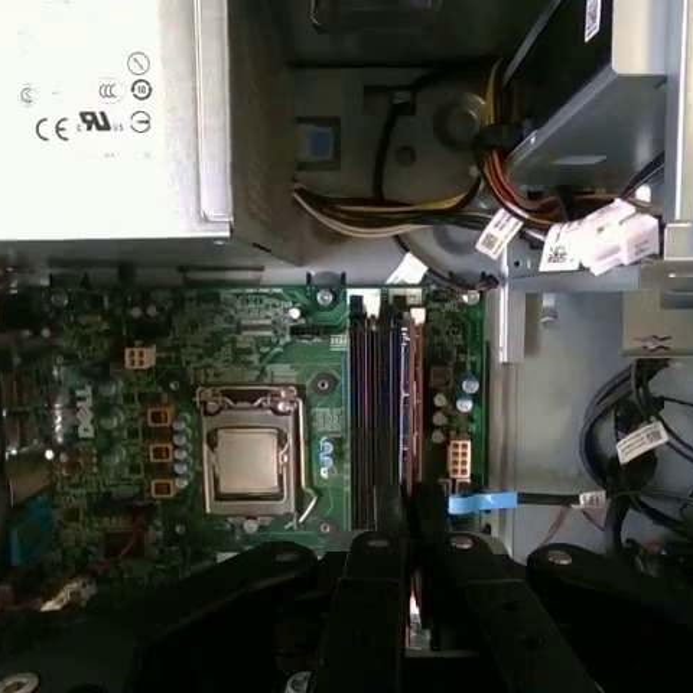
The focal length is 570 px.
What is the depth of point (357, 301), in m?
0.271
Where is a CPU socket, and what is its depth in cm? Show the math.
Location: (253, 425)
Endpoints: (249, 386), (255, 516)
Apparent size = √((255 - 249)² + (516 - 386)²) = 130 px
Actual size ≈ 6.7 cm
Distance = focal length · actual size / apparent size = 570 · 6.7 / 130 = 29.4 cm
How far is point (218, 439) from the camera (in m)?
0.285
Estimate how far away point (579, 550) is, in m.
0.118
